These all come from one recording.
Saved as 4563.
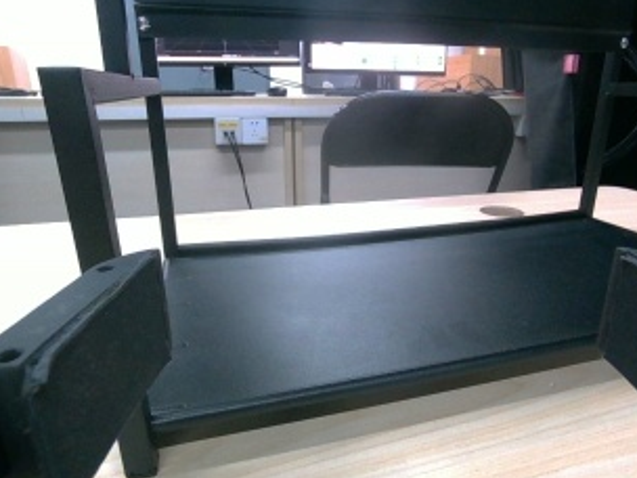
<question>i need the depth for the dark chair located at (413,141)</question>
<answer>It's roughly 1.06m from the lens.</answer>
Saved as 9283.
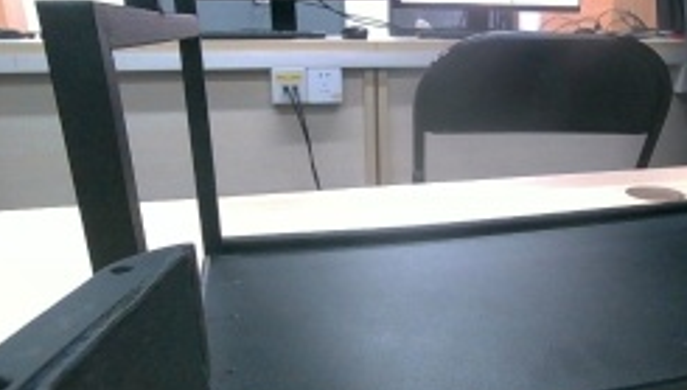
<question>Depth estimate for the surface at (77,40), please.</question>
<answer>0.14m, roughly.</answer>
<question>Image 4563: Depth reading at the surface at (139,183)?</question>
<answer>The camera is 1.50m from the surface at (139,183).</answer>
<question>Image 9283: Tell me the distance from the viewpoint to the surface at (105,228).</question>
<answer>0.16m, roughly.</answer>
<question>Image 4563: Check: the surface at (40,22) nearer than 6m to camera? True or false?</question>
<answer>True</answer>
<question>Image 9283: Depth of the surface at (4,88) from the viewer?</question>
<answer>Somewhere near 1.47m.</answer>
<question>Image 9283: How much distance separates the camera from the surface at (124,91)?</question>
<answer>Roughly 1.51m from the viewpoint.</answer>
